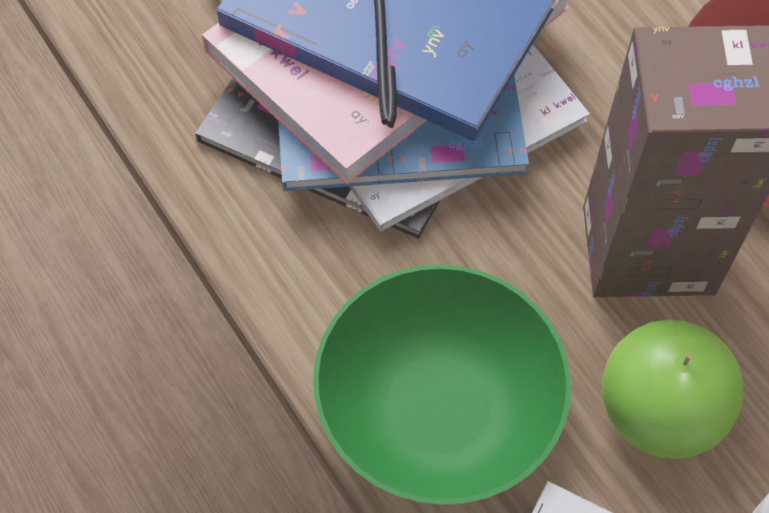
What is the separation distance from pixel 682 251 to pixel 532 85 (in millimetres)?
167

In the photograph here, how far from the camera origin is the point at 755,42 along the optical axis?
68.5 cm

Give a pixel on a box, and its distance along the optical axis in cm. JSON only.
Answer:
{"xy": [680, 162], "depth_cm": 68.6}

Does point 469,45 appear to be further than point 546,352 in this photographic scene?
Yes

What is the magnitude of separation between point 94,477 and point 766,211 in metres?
1.131

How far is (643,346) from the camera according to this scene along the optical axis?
73.7 cm

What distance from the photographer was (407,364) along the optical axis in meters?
0.798

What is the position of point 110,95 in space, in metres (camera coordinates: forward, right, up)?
(0.891, -0.183, 0.107)

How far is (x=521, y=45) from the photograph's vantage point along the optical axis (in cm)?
83.2

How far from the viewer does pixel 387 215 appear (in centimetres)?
82.8

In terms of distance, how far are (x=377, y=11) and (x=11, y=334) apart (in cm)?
115.5

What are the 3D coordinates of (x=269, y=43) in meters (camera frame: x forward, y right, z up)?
(0.844, -0.073, 0.135)

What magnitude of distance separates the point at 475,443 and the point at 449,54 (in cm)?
24.0

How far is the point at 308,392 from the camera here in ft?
2.603

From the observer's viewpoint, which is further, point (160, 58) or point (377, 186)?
point (160, 58)

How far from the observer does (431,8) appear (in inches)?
33.25

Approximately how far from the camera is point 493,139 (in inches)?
33.11

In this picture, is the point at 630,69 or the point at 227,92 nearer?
the point at 630,69
